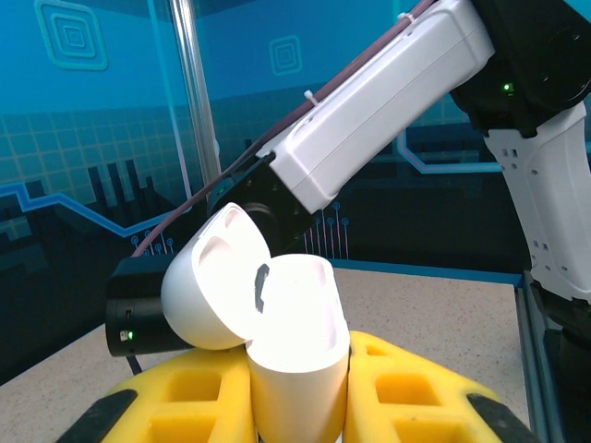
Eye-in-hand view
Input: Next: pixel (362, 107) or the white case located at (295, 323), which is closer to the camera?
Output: the white case located at (295, 323)
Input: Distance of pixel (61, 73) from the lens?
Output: approximately 25.4 inches
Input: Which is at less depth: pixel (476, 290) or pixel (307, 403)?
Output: pixel (307, 403)
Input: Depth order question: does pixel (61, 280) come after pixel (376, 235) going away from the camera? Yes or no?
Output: no
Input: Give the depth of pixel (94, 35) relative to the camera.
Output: approximately 27.5 inches
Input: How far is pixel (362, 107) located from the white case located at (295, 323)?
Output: approximately 8.0 inches
